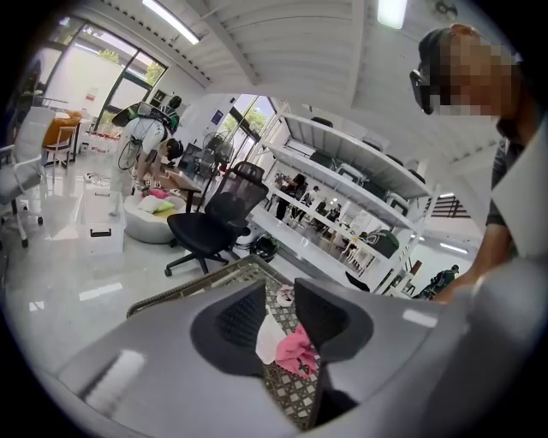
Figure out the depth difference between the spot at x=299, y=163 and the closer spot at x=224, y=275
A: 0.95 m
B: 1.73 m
A: 0.95 m
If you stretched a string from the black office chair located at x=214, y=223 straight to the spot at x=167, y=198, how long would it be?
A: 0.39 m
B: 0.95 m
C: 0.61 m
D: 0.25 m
B: 0.95 m
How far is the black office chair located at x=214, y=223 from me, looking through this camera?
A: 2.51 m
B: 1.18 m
B: 1.18 m
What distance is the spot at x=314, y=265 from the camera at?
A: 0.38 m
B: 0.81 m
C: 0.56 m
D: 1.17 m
D: 1.17 m
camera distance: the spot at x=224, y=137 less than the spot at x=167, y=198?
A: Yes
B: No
B: No
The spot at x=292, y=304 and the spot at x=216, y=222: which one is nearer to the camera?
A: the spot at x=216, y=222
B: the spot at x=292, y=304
B: the spot at x=292, y=304
